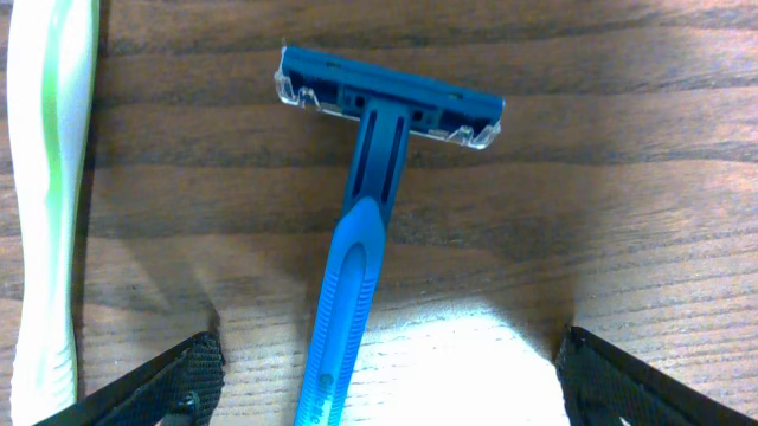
The lateral shift required before the jaws line up with the green-and-white toothbrush at pixel (49,202) is 7cm to the left.
The planar move that aligns the end effector with the blue razor at pixel (360,241) is 0cm to the left and 4cm up.
In the eye-in-hand camera, the up/down gap between the gripper's aim and the green-and-white toothbrush at pixel (49,202) is 4cm up.
